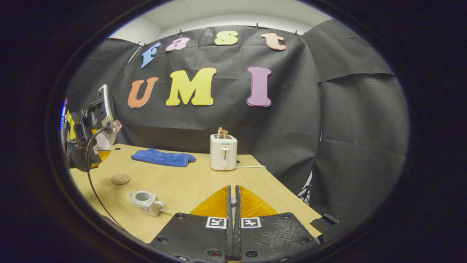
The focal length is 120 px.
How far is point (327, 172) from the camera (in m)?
0.498
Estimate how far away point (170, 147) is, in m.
0.758
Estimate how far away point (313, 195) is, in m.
0.589
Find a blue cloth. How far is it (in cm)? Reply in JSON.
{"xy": [170, 159], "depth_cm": 57.3}
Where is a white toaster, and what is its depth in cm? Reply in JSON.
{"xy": [223, 152], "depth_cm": 52.8}
